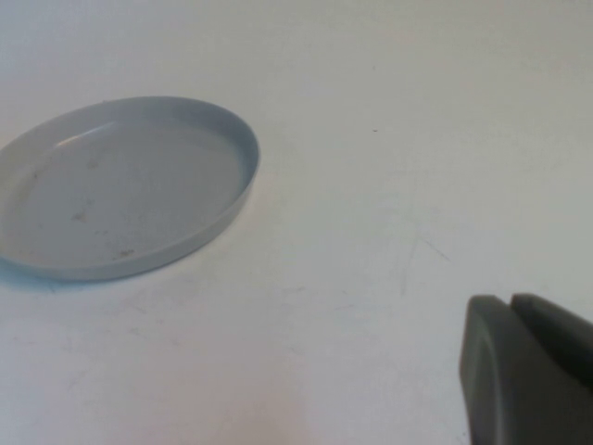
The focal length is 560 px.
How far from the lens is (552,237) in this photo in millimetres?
347

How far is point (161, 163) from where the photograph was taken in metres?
0.413

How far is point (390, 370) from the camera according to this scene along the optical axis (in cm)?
27.9

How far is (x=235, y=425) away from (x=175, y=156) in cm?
22.4

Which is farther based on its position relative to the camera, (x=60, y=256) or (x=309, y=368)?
(x=60, y=256)

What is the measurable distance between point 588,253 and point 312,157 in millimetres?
193

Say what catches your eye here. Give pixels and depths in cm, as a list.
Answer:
- grey plate [119,185]: 39.5 cm

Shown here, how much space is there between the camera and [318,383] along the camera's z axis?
275mm

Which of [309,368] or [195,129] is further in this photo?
[195,129]

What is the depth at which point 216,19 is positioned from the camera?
61.6cm

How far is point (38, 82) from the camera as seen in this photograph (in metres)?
0.514

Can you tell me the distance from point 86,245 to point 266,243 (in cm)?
11.3

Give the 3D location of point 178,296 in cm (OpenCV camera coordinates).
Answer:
(-6.3, 3.9, 31.9)

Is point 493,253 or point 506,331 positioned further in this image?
point 493,253

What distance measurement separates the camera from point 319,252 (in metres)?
0.342

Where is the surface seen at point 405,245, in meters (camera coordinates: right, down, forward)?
(0.072, 0.010, 0.345)

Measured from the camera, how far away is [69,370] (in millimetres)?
284
